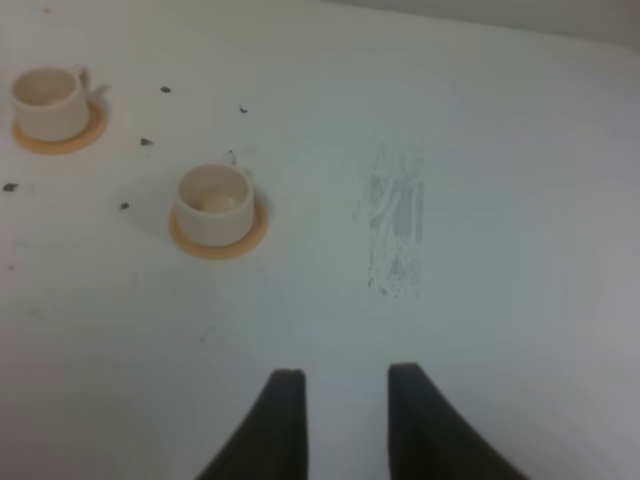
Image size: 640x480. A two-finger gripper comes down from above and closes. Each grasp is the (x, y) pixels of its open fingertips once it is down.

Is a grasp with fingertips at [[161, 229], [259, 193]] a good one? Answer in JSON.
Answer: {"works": true}

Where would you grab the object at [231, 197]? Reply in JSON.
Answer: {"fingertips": [[163, 220], [266, 213]]}

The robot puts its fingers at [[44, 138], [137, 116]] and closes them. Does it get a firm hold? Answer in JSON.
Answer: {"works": false, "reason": "finger_hits_object"}

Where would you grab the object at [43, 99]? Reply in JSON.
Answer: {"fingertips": [[4, 123], [102, 104]]}

